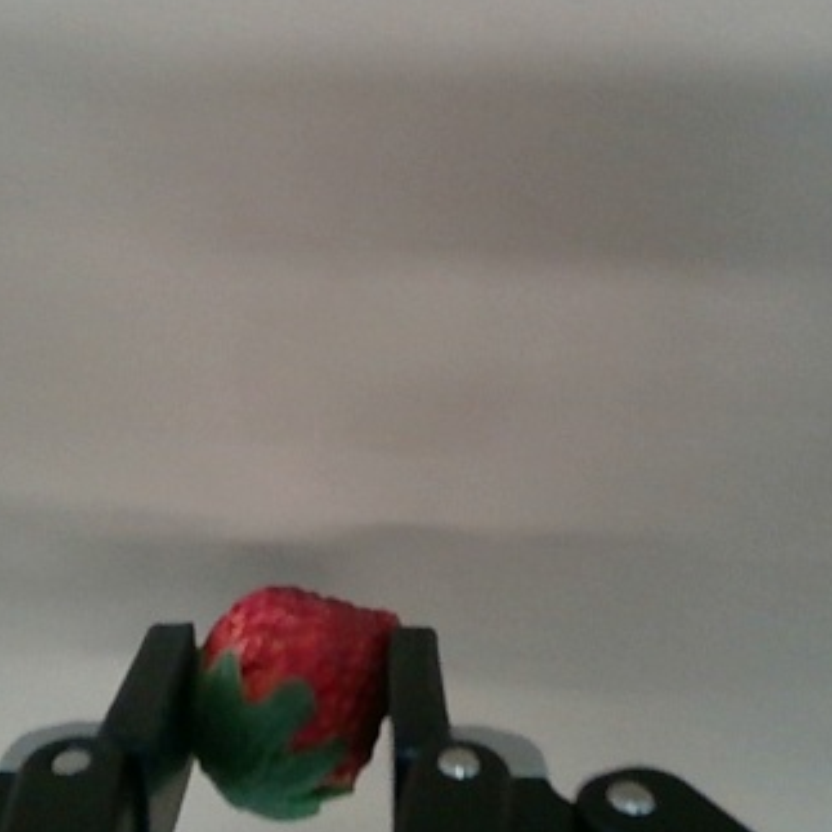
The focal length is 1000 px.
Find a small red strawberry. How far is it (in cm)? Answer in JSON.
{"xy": [294, 686], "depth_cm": 13.8}
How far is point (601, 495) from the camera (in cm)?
17.9
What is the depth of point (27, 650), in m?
0.20
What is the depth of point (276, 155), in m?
0.16
